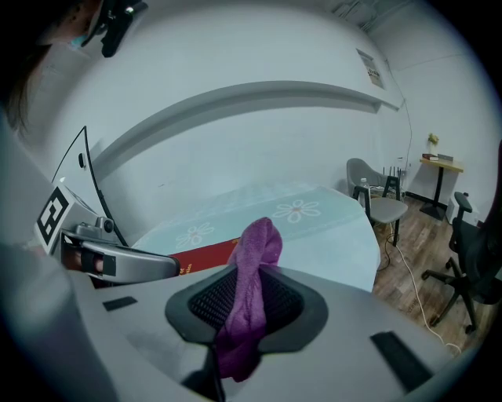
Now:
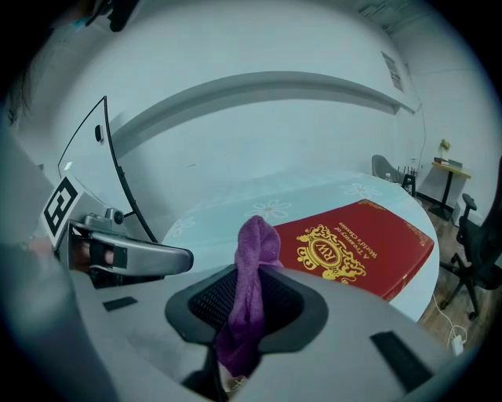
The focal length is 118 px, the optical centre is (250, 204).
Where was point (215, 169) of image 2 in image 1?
[181, 188]
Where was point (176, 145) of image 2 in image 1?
[147, 167]
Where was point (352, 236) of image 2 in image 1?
hidden
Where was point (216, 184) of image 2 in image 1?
[184, 201]
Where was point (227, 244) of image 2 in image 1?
hidden
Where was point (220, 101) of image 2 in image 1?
[182, 123]
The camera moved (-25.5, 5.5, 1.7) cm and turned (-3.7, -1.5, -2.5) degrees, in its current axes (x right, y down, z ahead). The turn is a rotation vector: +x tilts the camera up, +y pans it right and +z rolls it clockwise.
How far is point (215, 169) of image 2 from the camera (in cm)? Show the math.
Match in image 1: (181, 188)
Lens distortion: too large to triangulate
Depth by eye ≈ 85.1 cm
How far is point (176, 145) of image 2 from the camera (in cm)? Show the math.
Match in image 1: (147, 167)
Lens distortion: too large to triangulate
Depth by eye ≈ 74.8 cm
